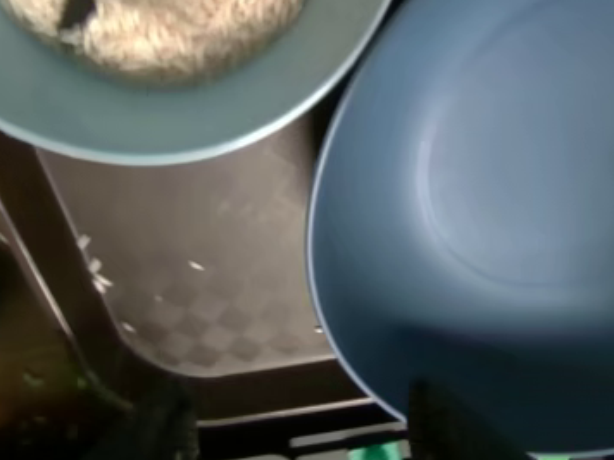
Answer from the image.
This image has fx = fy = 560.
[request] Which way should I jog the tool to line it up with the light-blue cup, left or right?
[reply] left
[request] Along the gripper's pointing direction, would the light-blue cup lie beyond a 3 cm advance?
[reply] yes
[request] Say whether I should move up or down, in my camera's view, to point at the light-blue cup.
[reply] up
